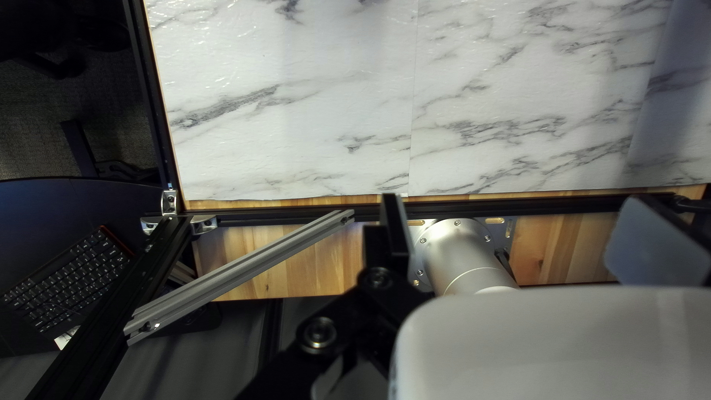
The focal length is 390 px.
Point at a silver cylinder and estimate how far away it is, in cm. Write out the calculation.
Location: (462, 256)
Opposite edges: (429, 279), (492, 247)
Size in pixels = sqrt((492 - 429)^2 + (279 - 247)^2) = 71 px
Real size ≈ 9.2 cm
Distance = focal length * real size / size in pixels = 390 * 9.2 / 71 = 50.5 cm
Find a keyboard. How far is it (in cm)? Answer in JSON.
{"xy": [71, 270], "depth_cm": 76.0}
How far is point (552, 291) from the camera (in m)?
0.077
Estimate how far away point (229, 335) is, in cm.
99.7
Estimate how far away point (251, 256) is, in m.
0.431
